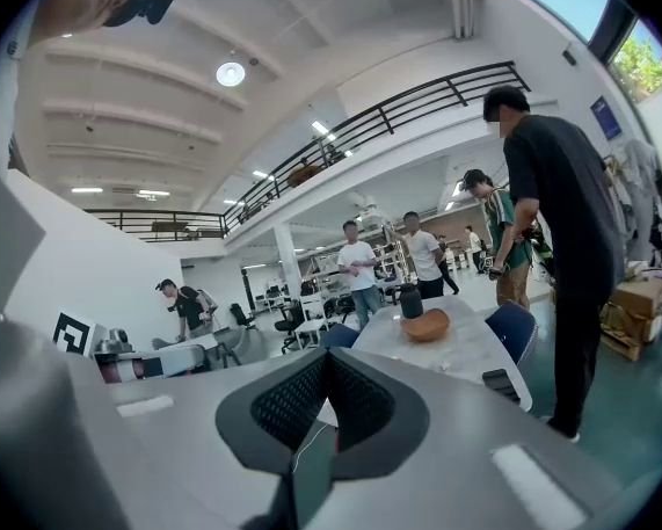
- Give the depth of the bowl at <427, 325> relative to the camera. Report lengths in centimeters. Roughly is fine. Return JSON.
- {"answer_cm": 82}
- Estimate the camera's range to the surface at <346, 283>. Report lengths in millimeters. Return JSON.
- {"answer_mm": 3159}
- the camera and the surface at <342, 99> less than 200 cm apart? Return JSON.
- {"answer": false}
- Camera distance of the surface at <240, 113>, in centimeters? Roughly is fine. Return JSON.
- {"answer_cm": 387}
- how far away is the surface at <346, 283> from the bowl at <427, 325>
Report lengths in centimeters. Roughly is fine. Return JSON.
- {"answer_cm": 235}
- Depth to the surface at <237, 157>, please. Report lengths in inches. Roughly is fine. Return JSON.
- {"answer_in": 171}
